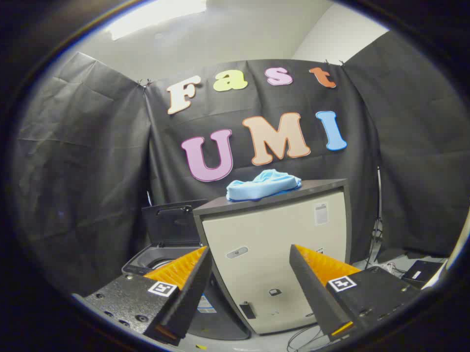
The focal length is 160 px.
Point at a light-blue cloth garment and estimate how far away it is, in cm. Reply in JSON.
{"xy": [274, 182], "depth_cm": 34.3}
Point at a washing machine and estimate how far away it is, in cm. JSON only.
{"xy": [168, 224], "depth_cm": 63.9}
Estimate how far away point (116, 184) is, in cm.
54.3
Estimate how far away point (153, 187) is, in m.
0.79
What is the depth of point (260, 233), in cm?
34.2
